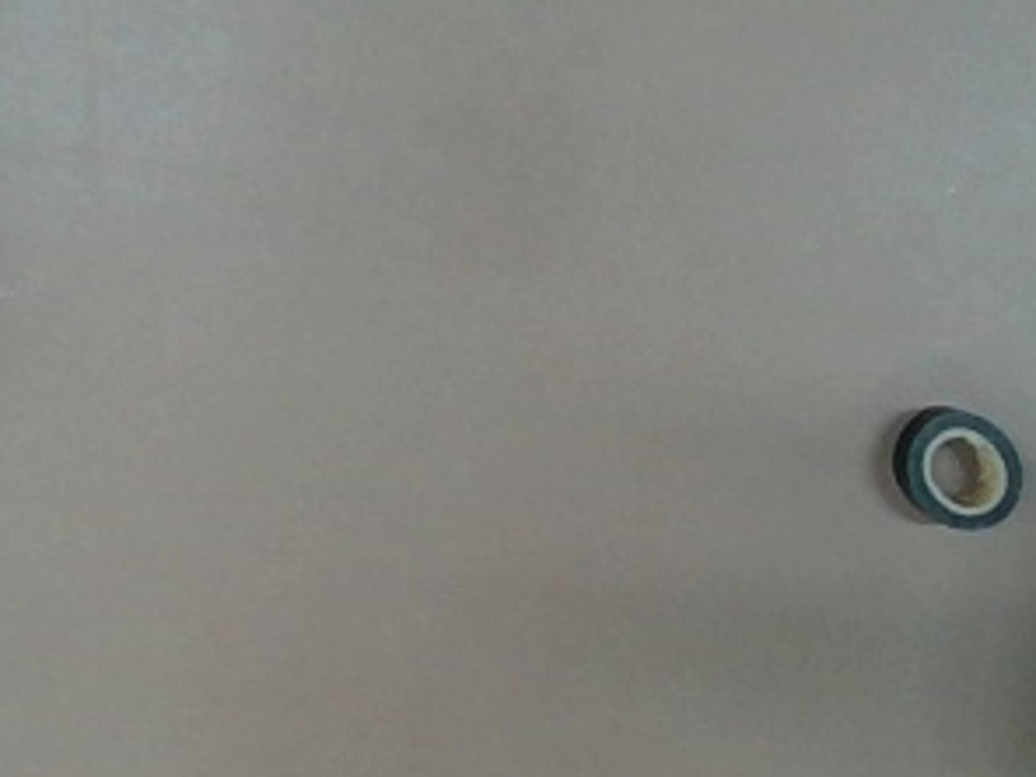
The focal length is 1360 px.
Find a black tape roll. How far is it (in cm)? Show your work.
Pixel: (974, 495)
Opposite edges: (894, 448), (1020, 490)
Size in pixels = sqrt((1020 - 894)^2 + (490 - 448)^2) = 133 px
Actual size: about 5.7 cm
Distance = focal length * actual size / size in pixels = 1360 * 5.7 / 133 = 58.3 cm
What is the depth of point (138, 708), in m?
0.64
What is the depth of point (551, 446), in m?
0.62
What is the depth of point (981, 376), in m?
0.61
